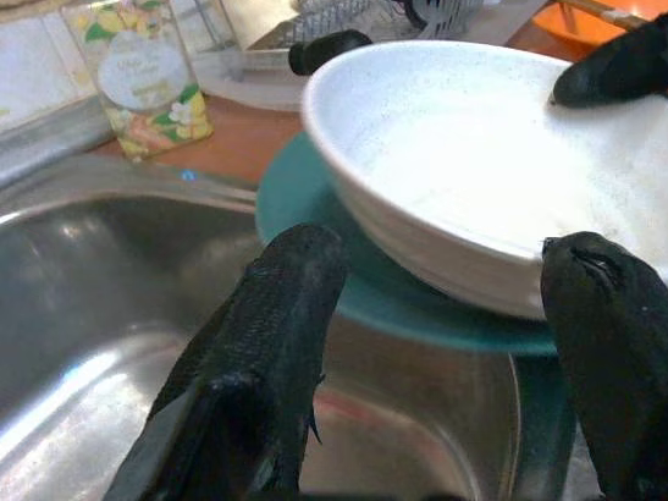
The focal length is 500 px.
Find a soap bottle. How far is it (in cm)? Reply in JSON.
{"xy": [120, 23], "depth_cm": 36.0}
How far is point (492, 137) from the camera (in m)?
0.244
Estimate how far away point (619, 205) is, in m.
0.219
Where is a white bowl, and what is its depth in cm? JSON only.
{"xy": [454, 161], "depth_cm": 23.8}
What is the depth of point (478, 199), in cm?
23.3
